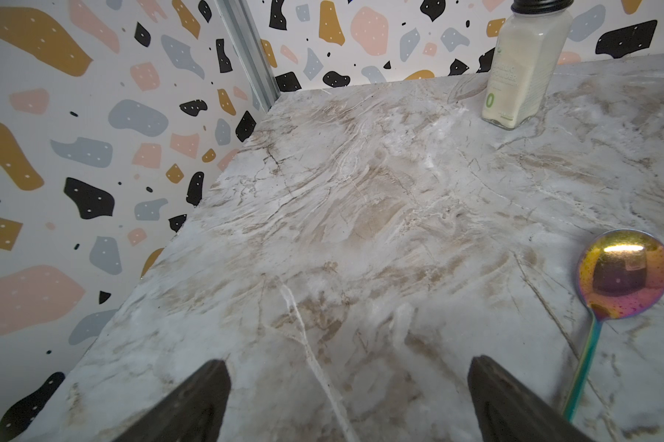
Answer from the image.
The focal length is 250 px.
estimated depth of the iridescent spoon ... 14.5 centimetres
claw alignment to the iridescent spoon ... 16.1 centimetres right, 0.0 centimetres up
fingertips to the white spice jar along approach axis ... 19.3 centimetres
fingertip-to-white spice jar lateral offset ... 15.5 centimetres right
